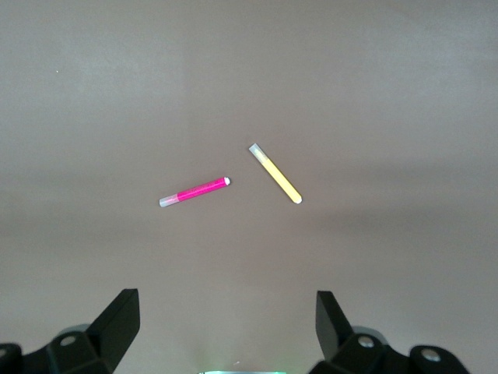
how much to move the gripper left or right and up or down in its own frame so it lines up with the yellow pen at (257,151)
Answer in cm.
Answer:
It's 2.5 centimeters right and 8.1 centimeters up in the gripper's frame.
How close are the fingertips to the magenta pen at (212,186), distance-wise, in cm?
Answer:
It's 38.9 centimeters.
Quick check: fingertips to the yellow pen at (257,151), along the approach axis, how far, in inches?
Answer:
About 14.5 inches, forward only.
